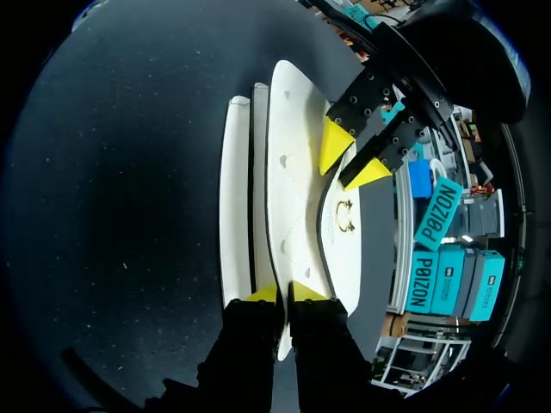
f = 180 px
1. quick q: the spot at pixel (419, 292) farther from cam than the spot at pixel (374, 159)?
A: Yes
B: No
A
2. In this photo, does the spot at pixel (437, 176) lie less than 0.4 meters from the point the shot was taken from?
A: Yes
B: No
B
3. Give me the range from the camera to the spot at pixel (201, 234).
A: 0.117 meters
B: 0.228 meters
A
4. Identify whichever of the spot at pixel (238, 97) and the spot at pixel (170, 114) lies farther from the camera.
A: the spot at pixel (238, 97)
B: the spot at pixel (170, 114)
A
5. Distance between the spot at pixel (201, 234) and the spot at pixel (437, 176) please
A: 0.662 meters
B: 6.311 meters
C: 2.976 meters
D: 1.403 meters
D
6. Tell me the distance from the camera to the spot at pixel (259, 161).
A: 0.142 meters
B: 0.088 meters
A
